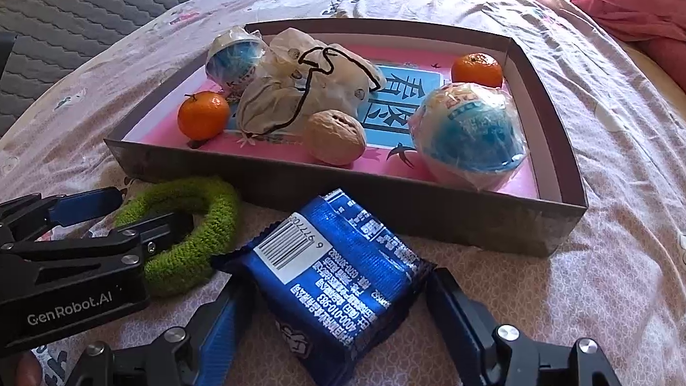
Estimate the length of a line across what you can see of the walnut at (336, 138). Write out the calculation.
Actual span ≈ 3.4 cm
Edges: (305, 125), (364, 150)
Span in the image = sqrt((364 - 305)^2 + (150 - 125)^2) = 64 px
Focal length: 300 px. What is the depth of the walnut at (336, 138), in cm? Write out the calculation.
Depth = focal length * actual span / span in the image = 300 * 3.4 / 64 = 15.9 cm
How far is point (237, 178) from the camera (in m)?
0.142
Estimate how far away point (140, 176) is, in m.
0.178
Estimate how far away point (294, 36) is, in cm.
18.0
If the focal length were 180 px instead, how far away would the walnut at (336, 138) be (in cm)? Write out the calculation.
Depth = focal length * actual span / span in the image = 180 * 3.4 / 64 = 9.6 cm
